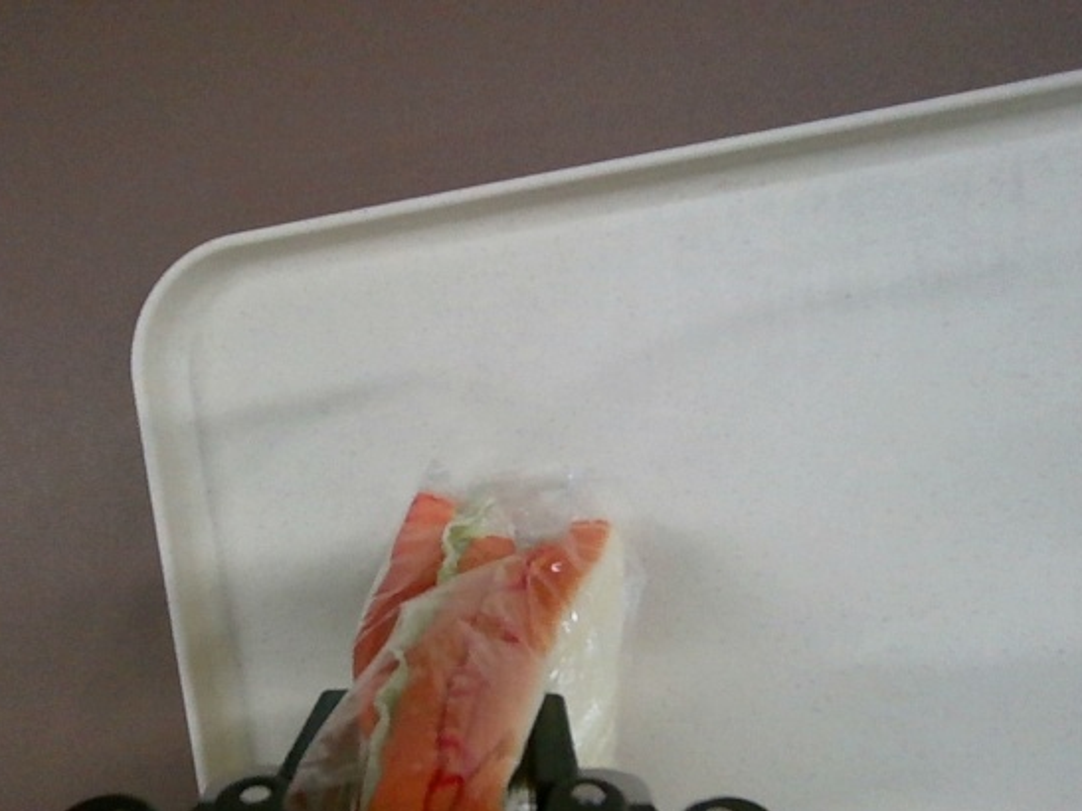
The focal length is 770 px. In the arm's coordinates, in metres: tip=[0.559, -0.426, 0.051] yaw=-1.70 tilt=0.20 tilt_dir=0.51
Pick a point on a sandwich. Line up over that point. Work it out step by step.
Sandwich: at (467, 673)
Spot straight below the gripper: (445, 730)
Offset right in the picture ≈ 0.010 m
Offset up in the picture ≈ 0.019 m
Picture right, in the arm's axes = (cos(yaw), sin(yaw)) = (cos(-1.70), sin(-1.70)) = (-0.129, -0.992)
Picture up, in the arm's axes = (-sin(yaw), cos(yaw)) = (0.992, -0.129)
Move = offset right × picture right + offset up × picture up = 0.010 × (-0.129, -0.992) + 0.019 × (0.992, -0.129) = (0.018, -0.012) m
New position = tip + move = (0.559, -0.426) + (0.018, -0.012) = (0.577, -0.438) m
Distance to move = √(0.018² + (-0.012)²) = 0.022 m
Lined up to begin with (within 0.02 m)? 0.022 ≥ 0.02, so no
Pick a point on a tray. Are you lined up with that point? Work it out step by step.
Tray: at (811, 396)
Spot straight below the gripper: (445, 730)
Offset right in the picture ≈ 0.088 m
Offset up in the picture ≈ 0.074 m
Picture right, in the arm's axes = (cos(yaw), sin(yaw)) = (cos(-1.70), sin(-1.70)) = (-0.129, -0.992)
Picture up, in the arm's axes = (-sin(yaw), cos(yaw)) = (0.992, -0.129)
Move = offset right × picture right + offset up × picture up = 0.088 × (-0.129, -0.992) + 0.074 × (0.992, -0.129) = (0.062, -0.097) m
New position = tip + move = (0.559, -0.426) + (0.062, -0.097) = (0.621, -0.523) m
Distance to move = √(0.062² + (-0.097)²) = 0.115 m
Lined up (within 0.02 m)? 0.115 ≥ 0.02, so no
